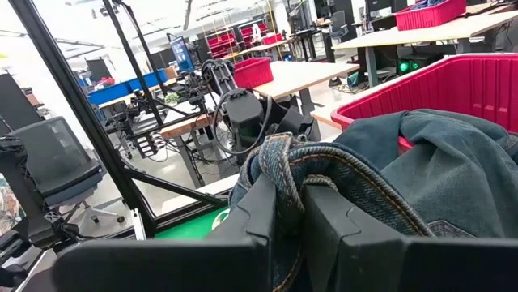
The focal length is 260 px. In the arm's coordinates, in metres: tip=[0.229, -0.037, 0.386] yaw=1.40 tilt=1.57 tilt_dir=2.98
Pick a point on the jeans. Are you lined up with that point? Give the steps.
Jeans: pixel (282, 162)
Going straight down, the gripper lands at: (282, 190)
Gap right in the image ≈ 0.004 m
Gap up in the image ≈ -0.010 m (measured in the arm's xy plane; from this camera angle, the point appears above the landing spot)
Image right, in the arm's axes = (cos(yaw), sin(yaw)) = (cos(1.40), sin(1.40)) = (0.170, 0.985)
Image up, in the arm's axes = (-sin(yaw), cos(yaw)) = (-0.985, 0.170)
Move = gap right × image right + gap up × image up = 0.004 × (0.170, 0.985) + (-0.010) × (-0.985, 0.170) = (0.011, 0.002) m
New position = tip + move = (0.229, -0.037) + (0.011, 0.002) = (0.240, -0.035) m
Distance to move = √(0.011² + 0.002²) = 0.011 m
Lined up (within 0.02 m)? 0.011 < 0.02, so yes
